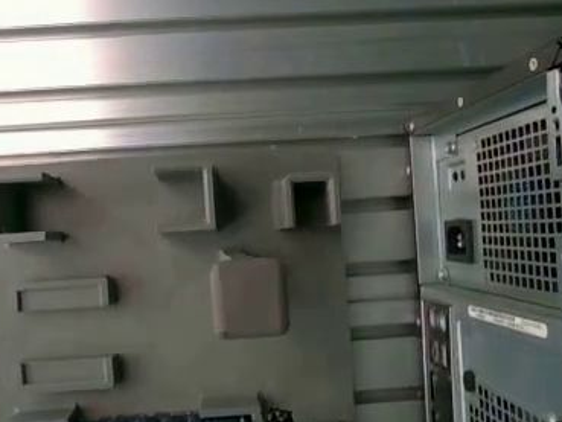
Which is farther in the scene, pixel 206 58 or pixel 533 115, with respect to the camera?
pixel 206 58

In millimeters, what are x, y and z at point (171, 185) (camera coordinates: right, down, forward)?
(-67, -16, 363)

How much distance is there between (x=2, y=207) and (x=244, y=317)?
181mm

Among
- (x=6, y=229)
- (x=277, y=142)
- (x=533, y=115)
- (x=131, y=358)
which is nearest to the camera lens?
(x=533, y=115)

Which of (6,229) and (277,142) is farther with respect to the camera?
(277,142)

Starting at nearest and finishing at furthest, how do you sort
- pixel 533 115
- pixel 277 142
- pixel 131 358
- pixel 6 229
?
1. pixel 533 115
2. pixel 6 229
3. pixel 131 358
4. pixel 277 142

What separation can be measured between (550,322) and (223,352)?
7.52 inches

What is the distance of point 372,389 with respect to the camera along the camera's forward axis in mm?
382

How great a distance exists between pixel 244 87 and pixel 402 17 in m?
0.113

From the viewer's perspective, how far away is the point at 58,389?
341 mm

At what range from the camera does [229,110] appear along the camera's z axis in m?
0.377

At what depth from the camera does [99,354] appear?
1.160ft

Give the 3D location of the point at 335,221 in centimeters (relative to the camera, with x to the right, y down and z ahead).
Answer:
(3.0, 0.6, 33.8)

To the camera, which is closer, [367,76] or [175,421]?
[175,421]

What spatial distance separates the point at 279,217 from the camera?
0.352 metres

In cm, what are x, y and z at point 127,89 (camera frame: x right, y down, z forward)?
(-9.6, -7.6, 36.9)

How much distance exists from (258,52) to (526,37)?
0.566 feet

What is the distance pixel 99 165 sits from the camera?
14.17 inches

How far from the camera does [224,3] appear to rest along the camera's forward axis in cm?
37.8

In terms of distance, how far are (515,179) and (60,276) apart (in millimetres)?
255

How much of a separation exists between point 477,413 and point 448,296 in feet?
0.200

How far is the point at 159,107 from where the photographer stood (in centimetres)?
37.1

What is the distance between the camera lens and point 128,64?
1.214 ft
